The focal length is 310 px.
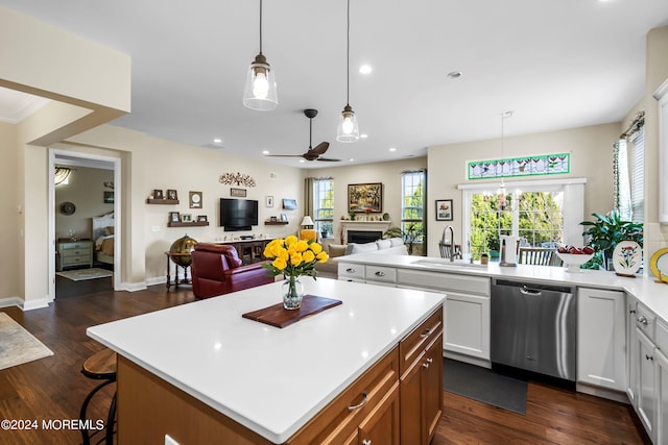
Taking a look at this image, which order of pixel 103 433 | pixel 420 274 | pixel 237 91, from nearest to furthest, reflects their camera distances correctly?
pixel 103 433, pixel 420 274, pixel 237 91

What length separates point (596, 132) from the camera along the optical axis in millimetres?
5160

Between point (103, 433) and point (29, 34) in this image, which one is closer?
point (103, 433)

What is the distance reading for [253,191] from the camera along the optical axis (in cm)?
820

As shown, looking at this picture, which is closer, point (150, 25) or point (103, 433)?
point (103, 433)

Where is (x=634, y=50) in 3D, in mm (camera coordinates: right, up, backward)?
(2773, 1591, -2896)

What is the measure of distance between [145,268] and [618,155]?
804 centimetres

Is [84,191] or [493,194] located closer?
[493,194]

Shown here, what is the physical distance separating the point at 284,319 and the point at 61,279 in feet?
25.2

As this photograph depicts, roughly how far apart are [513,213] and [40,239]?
7828mm

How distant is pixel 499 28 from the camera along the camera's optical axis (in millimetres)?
2568

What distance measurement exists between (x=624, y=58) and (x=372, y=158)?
5381mm

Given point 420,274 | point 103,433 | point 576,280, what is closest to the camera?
point 103,433

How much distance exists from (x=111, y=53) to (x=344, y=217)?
22.1ft

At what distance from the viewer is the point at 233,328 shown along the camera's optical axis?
4.49 ft

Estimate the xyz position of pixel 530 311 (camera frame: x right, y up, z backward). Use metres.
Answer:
(1.60, -0.72, -2.55)

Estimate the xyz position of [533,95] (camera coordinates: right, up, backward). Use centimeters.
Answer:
(251, 160, -393)

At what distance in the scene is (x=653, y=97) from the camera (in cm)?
246

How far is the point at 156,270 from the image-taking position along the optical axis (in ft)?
20.4

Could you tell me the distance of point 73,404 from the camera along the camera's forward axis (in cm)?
229

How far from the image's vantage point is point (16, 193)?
4762 millimetres

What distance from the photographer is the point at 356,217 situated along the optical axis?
8.90 m

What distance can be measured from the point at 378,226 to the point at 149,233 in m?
5.35
